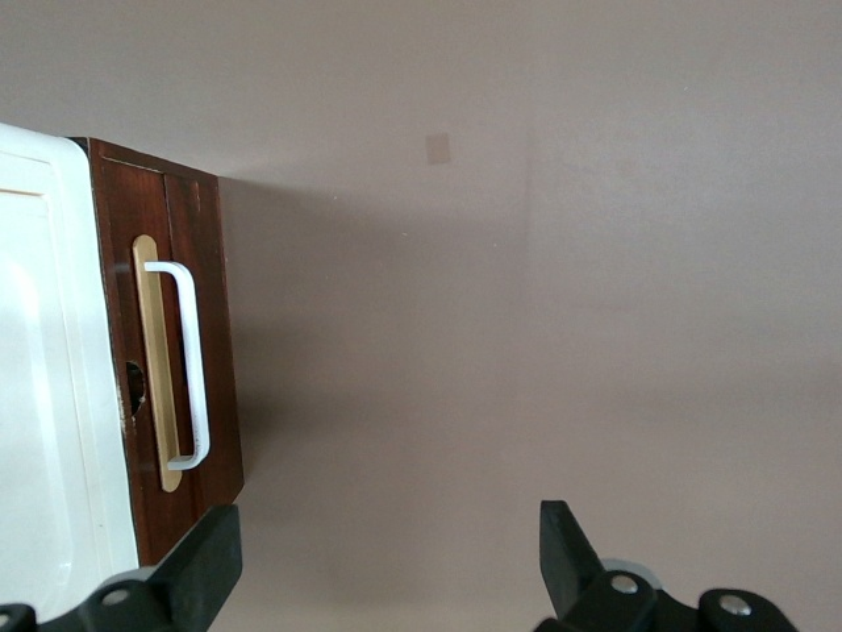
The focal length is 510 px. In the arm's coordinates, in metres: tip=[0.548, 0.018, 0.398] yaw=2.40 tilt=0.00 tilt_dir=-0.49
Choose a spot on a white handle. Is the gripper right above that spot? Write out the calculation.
White handle: at (174, 269)
Going straight down, the gripper lands at: (412, 310)
Offset right in the picture ≈ -0.179 m
Offset up in the picture ≈ 0.056 m
Picture right, in the arm's axes = (cos(yaw), sin(yaw)) = (cos(2.40), sin(2.40)) = (-0.737, 0.675)
Picture up, in the arm's axes = (-sin(yaw), cos(yaw)) = (-0.675, -0.737)
Move = offset right × picture right + offset up × picture up = -0.179 × (-0.737, 0.675) + 0.056 × (-0.675, -0.737) = (0.094, -0.162) m
New position = tip + move = (0.548, 0.018) + (0.094, -0.162) = (0.642, -0.144) m
Length of the move = √(0.094² + (-0.162)²) = 0.187 m
Lined up (within 0.02 m)? 0.187 ≥ 0.02, so no
